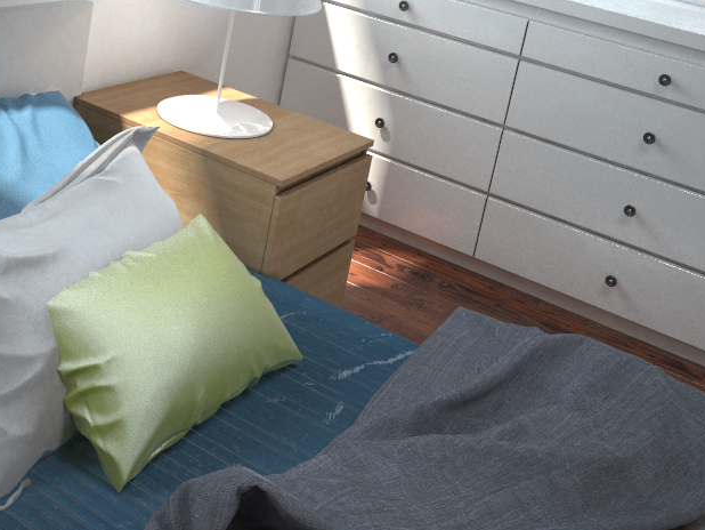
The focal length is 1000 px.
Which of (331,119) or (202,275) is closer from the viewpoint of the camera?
(202,275)

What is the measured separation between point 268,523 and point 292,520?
61 millimetres

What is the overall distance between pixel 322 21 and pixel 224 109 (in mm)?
820

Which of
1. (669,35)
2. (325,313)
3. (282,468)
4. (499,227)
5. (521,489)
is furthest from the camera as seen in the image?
(499,227)

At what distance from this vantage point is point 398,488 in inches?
56.0

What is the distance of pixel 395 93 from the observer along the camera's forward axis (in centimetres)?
305

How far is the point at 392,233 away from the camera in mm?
3230

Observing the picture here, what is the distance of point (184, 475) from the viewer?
157 centimetres

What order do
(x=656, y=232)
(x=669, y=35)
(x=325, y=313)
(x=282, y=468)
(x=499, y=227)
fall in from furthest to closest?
(x=499, y=227) > (x=656, y=232) > (x=669, y=35) > (x=325, y=313) > (x=282, y=468)

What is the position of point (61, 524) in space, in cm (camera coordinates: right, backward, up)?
(-39, -143, -34)

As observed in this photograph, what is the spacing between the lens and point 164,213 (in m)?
1.83

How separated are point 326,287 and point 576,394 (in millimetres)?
886

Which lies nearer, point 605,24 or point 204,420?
point 204,420

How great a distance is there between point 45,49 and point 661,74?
159cm

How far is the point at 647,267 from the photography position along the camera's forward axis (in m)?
2.85

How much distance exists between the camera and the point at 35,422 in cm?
148

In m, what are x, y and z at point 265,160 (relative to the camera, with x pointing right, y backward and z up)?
(-0.19, -2.17, 0.22)

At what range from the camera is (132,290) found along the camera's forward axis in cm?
159

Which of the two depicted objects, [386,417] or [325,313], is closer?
[386,417]

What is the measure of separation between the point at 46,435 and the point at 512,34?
1.82 metres

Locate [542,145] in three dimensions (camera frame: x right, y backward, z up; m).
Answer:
(0.54, -2.87, 0.34)

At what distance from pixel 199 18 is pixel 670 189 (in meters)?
1.36

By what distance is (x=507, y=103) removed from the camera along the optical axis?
2.88 meters
